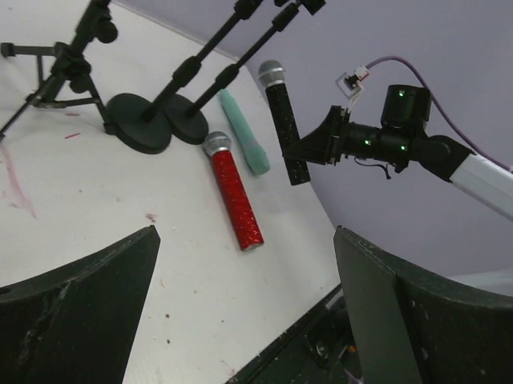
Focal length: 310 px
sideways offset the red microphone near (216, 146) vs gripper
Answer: 7.0 centimeters to the left
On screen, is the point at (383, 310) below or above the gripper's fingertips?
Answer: below
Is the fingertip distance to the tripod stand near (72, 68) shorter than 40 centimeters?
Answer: yes
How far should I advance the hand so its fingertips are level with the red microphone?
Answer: 35.8 centimeters
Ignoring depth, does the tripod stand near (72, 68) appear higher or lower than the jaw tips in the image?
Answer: higher
